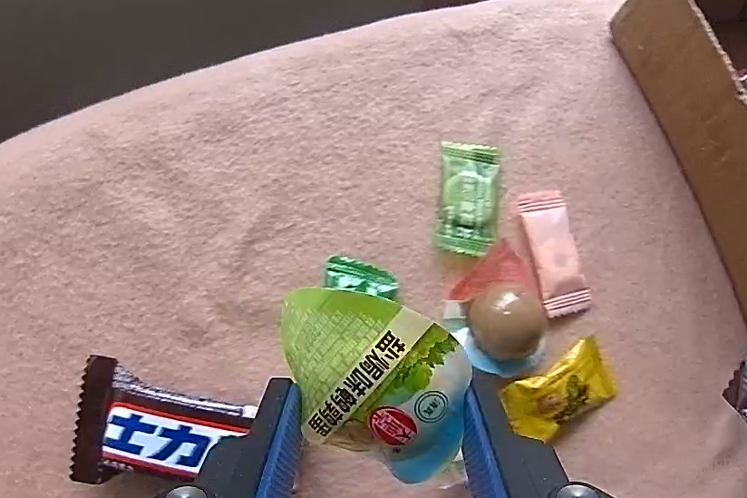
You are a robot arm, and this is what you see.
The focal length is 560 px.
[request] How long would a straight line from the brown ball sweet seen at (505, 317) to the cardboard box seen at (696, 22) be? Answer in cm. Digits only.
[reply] 14.9
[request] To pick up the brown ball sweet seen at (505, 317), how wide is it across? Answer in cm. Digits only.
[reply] 2.7
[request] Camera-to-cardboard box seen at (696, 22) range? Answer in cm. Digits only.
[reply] 19.3
